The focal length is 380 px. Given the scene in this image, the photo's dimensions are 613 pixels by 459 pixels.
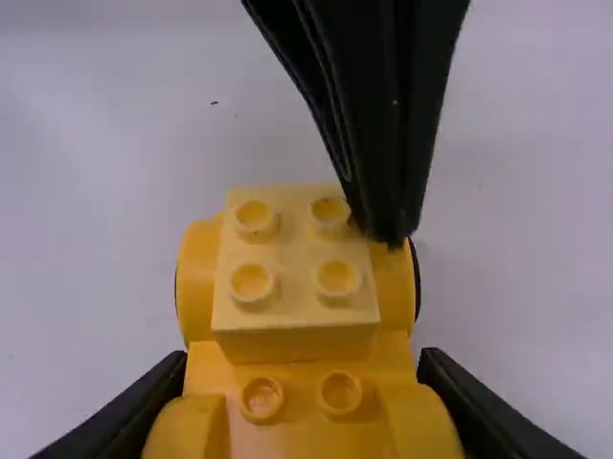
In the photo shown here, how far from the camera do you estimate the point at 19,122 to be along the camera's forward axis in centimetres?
17.6

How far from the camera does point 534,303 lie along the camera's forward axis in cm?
11.2

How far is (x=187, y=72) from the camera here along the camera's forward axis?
19.8 centimetres

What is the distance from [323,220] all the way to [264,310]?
2.2 cm

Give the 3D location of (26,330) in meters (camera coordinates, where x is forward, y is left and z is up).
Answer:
(0.112, 0.085, -0.029)

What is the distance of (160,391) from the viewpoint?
7.2cm

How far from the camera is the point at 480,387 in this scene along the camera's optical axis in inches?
2.76

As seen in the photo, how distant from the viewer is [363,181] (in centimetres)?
6.7

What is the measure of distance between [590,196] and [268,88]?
0.477 feet

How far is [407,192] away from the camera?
69 mm

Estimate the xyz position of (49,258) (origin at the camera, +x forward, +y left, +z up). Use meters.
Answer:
(0.128, 0.089, -0.008)

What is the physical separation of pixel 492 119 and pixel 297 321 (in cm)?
14.6

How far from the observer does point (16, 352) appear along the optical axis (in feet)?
0.355

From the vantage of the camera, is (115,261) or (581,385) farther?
(115,261)

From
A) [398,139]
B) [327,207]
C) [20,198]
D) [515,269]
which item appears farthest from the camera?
[20,198]

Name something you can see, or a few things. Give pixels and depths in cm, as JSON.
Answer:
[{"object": "yellow car", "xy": [316, 435], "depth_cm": 7.0}, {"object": "pale block", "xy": [295, 342], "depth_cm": 7.3}]

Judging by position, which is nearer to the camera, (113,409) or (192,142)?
(113,409)

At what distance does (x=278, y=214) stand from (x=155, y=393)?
4.2 centimetres
